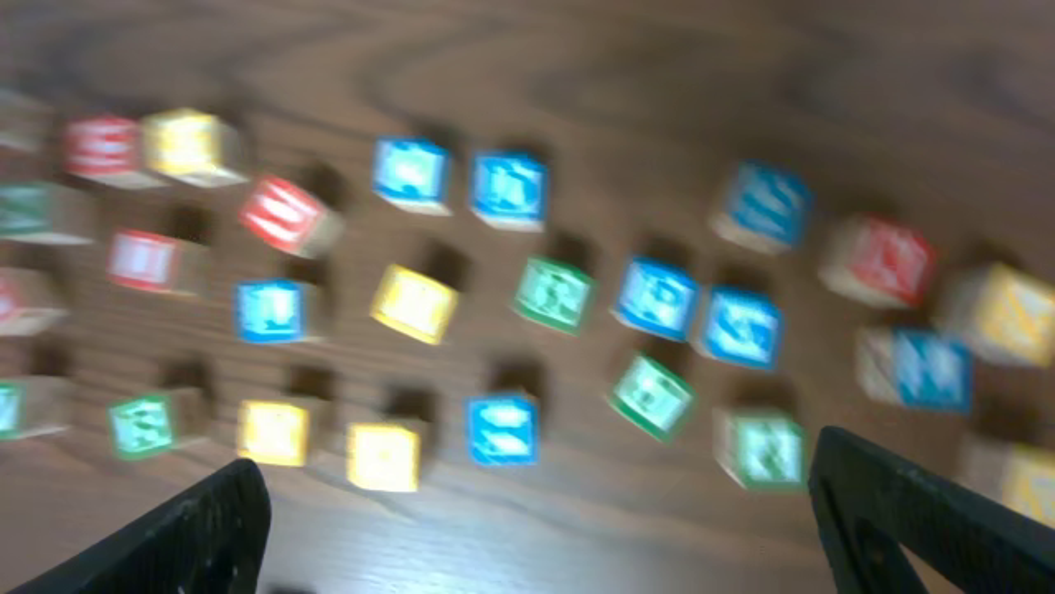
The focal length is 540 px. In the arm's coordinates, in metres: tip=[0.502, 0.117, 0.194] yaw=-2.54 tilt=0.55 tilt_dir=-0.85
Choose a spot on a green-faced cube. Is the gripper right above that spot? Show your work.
Green-faced cube: pixel (653, 396)
Where the gripper would land: (551, 400)
Error right in the picture ≈ 0.051 m
Error up in the picture ≈ 0.005 m
Picture right, in the arm's axes = (cos(yaw), sin(yaw)) = (cos(-2.54), sin(-2.54)) = (-0.824, -0.566)
Picture up, in the arm's axes = (-sin(yaw), cos(yaw)) = (0.566, -0.824)
Move = error right × picture right + error up × picture up = 0.051 × (-0.824, -0.566) + 0.005 × (0.566, -0.824) = (-0.039, -0.033) m
New position = tip + move = (0.502, 0.117) + (-0.039, -0.033) = (0.463, 0.084) m
Distance to move = √((-0.039)² + (-0.033)²) = 0.051 m
Lined up (within 0.02 m)? 0.051 ≥ 0.02, so no
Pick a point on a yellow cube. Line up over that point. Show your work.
Yellow cube: pixel (416, 302)
Where the gripper would land: (551, 400)
Error right in the picture ≈ -0.068 m
Error up in the picture ≈ 0.051 m
Picture right, in the arm's axes = (cos(yaw), sin(yaw)) = (cos(-2.54), sin(-2.54)) = (-0.824, -0.566)
Picture up, in the arm's axes = (-sin(yaw), cos(yaw)) = (0.566, -0.824)
Move = error right × picture right + error up × picture up = -0.068 × (-0.824, -0.566) + 0.051 × (0.566, -0.824) = (0.085, -0.004) m
New position = tip + move = (0.502, 0.117) + (0.085, -0.004) = (0.587, 0.113) m
Distance to move = √(0.085² + (-0.004)²) = 0.085 m
Lined up before moving (within 0.02 m)? 0.085 ≥ 0.02, so no
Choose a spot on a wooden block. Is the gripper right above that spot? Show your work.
Wooden block: pixel (287, 216)
Where the gripper would land: (551, 400)
Error right in the picture ≈ -0.137 m
Error up in the picture ≈ 0.097 m
Picture right, in the arm's axes = (cos(yaw), sin(yaw)) = (cos(-2.54), sin(-2.54)) = (-0.824, -0.566)
Picture up, in the arm's axes = (-sin(yaw), cos(yaw)) = (0.566, -0.824)
Move = error right × picture right + error up × picture up = -0.137 × (-0.824, -0.566) + 0.097 × (0.566, -0.824) = (0.168, -0.002) m
New position = tip + move = (0.502, 0.117) + (0.168, -0.002) = (0.670, 0.115) m
Distance to move = √(0.168² + (-0.002)²) = 0.168 m
Lined up (within 0.02 m)? 0.168 ≥ 0.02, so no
